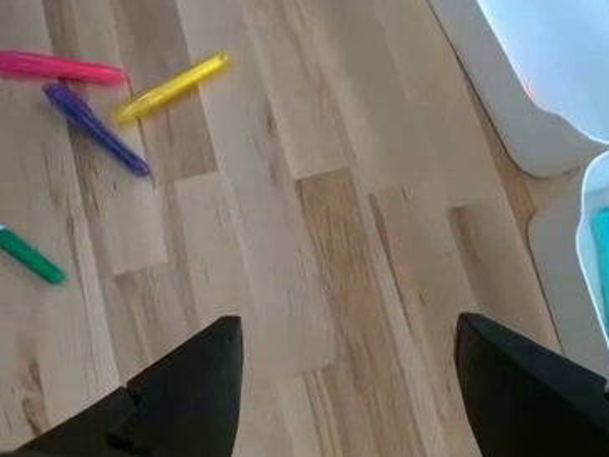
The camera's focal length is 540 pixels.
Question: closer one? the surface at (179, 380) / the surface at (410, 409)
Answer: the surface at (179, 380)

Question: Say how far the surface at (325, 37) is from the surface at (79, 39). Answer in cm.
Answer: 16.6 cm

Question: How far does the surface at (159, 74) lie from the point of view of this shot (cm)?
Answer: 36.4 cm

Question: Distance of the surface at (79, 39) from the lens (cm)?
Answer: 36.7 cm

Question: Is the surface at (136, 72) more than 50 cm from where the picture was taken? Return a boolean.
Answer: false

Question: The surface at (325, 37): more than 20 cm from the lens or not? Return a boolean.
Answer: true

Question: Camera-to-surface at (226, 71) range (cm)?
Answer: 36.7 cm

